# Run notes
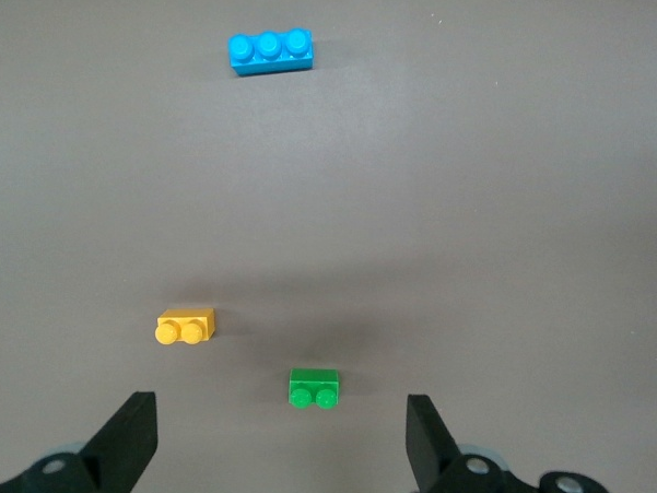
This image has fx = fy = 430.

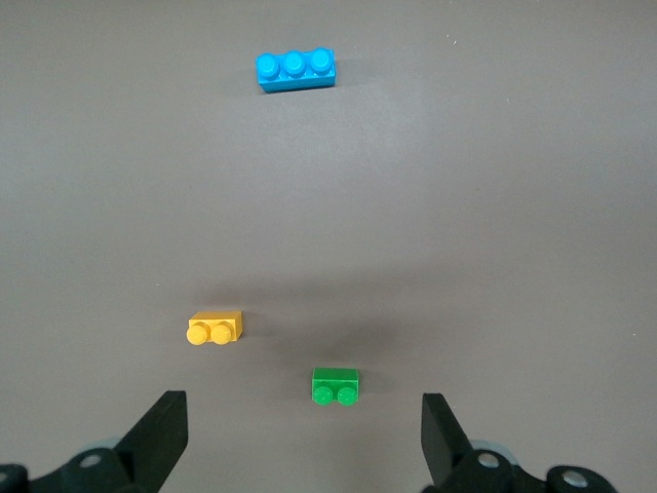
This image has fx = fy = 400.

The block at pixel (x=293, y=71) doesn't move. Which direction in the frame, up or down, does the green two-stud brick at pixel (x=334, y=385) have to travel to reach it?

up

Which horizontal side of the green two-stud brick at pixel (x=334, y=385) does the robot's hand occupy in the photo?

left

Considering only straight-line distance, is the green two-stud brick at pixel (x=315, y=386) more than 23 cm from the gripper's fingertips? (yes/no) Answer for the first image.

yes

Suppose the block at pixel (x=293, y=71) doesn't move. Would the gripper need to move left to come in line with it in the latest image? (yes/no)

yes

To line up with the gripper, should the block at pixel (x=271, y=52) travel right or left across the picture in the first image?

right

